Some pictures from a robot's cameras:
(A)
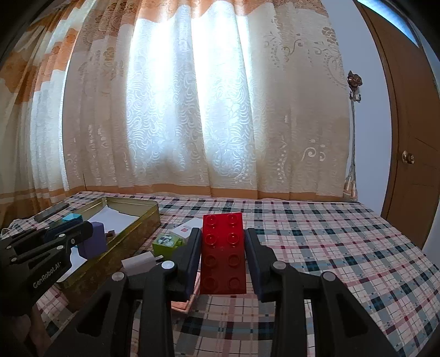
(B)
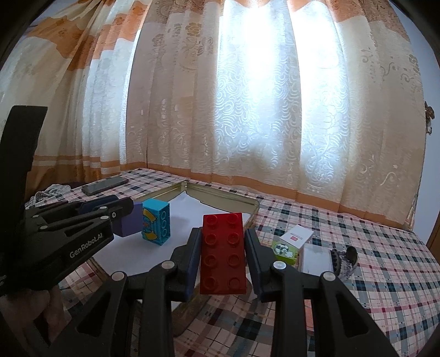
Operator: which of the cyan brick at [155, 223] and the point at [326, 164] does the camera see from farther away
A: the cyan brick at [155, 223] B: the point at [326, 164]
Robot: B
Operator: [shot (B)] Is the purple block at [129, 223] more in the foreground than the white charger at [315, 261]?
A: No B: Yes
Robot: B
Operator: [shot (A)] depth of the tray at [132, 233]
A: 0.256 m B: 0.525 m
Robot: A
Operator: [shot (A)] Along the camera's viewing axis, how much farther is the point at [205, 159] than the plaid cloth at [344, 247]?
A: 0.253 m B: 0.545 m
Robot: A
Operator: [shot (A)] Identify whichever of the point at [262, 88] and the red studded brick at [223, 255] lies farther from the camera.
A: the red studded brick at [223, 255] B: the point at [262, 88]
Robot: B
